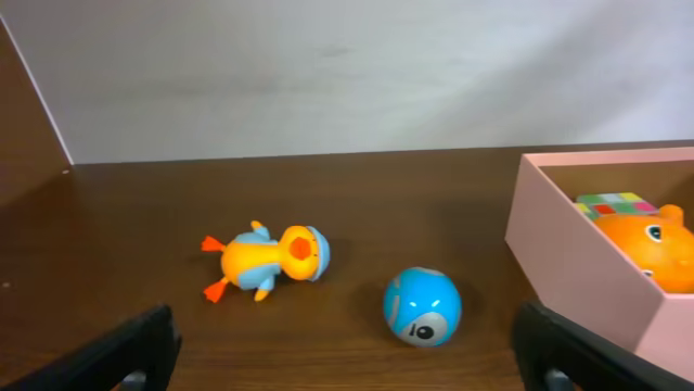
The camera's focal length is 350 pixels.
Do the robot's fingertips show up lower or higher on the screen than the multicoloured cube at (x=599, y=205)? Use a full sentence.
The robot's fingertips are lower in the photo.
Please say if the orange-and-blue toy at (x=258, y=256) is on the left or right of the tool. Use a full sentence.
To grasp the orange-and-blue toy at (x=258, y=256), the jaws have to slide left.
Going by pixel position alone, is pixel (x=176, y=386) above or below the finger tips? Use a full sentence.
In the camera image, pixel (x=176, y=386) is below the finger tips.
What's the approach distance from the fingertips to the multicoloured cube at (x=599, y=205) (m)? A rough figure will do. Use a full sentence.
In the pointing direction, the distance still to close between the jaws and the multicoloured cube at (x=599, y=205) is 0.22 m.
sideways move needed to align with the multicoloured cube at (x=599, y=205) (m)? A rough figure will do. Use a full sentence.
Lining my fingers up with the multicoloured cube at (x=599, y=205) takes a sideways move of 0.24 m to the right.
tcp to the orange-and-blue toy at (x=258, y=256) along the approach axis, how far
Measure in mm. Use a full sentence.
In the pointing direction, the distance still to close between the jaws and the orange-and-blue toy at (x=258, y=256) is 192 mm.
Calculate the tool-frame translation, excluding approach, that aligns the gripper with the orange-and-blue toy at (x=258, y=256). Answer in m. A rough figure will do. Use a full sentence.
To center the orange-and-blue toy at (x=258, y=256) on the tool axis, the gripper moves 0.08 m to the left and 0.12 m down.
